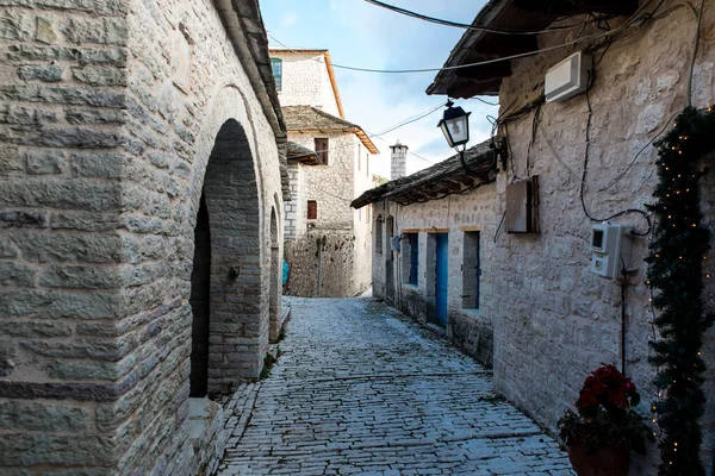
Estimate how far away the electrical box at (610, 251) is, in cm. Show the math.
Edge pixels: (610, 222), (610, 279)
Actual size: about 40.0 cm
Size in the image = 279 - 222 = 57 px
Focal length: about 480 px
Distance = focal length * actual size / size in the image = 480 * 40.0 / 57 = 336.8 cm
